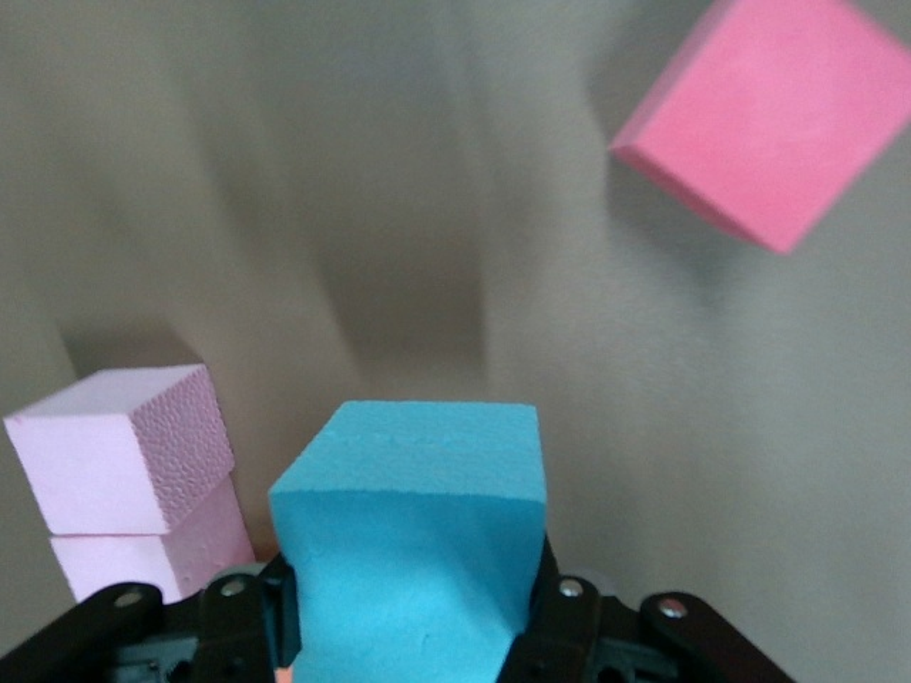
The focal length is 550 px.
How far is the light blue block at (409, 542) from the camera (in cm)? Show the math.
Physical size ≈ 5.7 cm
Opposite edges: (279, 542), (543, 542)
Size in the image = 543 - 279 = 264 px
Depth = focal length * physical size / size in the image = 550 * 5.7 / 264 = 11.9 cm
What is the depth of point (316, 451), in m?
0.131
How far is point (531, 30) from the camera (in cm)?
21.3
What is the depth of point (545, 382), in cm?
25.9
